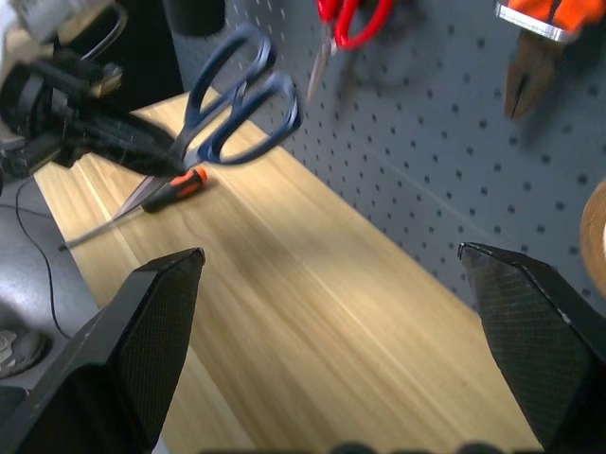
<question>Tell me how far into the scene the spot at column 175, row 331 sits, measured from the camera.
A: 8cm
B: 16cm</question>
<answer>A</answer>
<question>Estimate how far from the lens the spot at column 423, row 77 is.
A: 28cm
B: 15cm</question>
<answer>A</answer>
<question>How far back from the lens is the spot at column 266, row 148?
A: 12cm
B: 20cm
C: 35cm
D: 7cm</question>
<answer>B</answer>
<question>As seen in the photo, which lies farther from the camera: the spot at column 200, row 194 or the spot at column 72, row 106?
A: the spot at column 200, row 194
B: the spot at column 72, row 106</question>
<answer>A</answer>
<question>Which is further into the scene, the spot at column 79, row 181 or the spot at column 356, row 307?
A: the spot at column 79, row 181
B: the spot at column 356, row 307</question>
<answer>A</answer>
<question>Distance, the spot at column 423, row 77 to the spot at column 175, row 331?
A: 46cm
B: 16cm
C: 9cm
D: 27cm</question>
<answer>D</answer>
<question>how far away is the spot at column 356, row 307 from the spot at column 200, row 194
A: 43cm
B: 23cm
C: 78cm</question>
<answer>B</answer>
